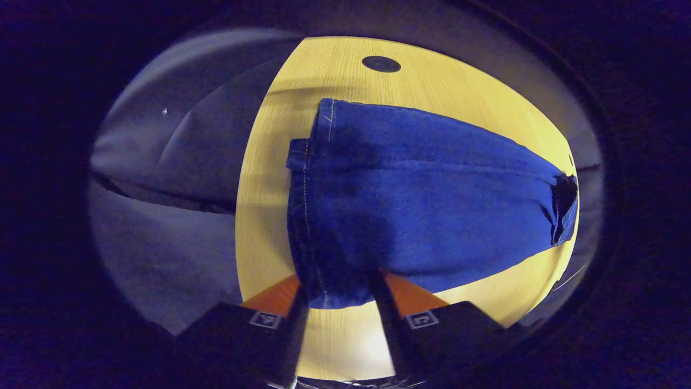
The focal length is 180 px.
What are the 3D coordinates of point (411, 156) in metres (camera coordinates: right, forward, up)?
(0.059, 0.142, 0.042)

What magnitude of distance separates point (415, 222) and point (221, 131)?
1.340 ft

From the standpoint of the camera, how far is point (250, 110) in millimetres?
278

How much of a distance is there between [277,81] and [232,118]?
0.19m

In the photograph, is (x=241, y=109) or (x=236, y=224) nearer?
(x=236, y=224)

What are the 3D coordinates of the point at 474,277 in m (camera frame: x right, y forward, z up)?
(0.137, 0.125, -0.095)

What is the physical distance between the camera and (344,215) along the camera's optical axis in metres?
0.14

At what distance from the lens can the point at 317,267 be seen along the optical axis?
0.13 metres

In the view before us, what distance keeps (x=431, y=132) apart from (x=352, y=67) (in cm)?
14.4

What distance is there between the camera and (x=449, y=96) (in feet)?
0.54

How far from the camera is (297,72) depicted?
0.16m

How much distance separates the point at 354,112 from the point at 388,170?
0.236 ft

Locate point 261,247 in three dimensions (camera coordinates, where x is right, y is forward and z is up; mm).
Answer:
(-77, 141, -51)

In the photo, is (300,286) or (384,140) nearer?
(300,286)

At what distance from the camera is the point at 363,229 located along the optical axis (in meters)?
0.14

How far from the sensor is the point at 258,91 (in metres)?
0.26

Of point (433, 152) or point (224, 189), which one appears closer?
point (433, 152)

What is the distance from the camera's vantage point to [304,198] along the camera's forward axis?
0.14m

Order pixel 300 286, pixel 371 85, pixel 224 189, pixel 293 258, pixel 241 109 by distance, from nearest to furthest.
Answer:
pixel 300 286, pixel 293 258, pixel 371 85, pixel 241 109, pixel 224 189

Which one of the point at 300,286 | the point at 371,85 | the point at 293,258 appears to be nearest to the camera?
the point at 300,286

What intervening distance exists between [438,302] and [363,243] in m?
0.08

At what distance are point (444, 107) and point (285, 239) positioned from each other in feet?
0.81

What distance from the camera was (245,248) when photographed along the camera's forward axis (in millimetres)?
140
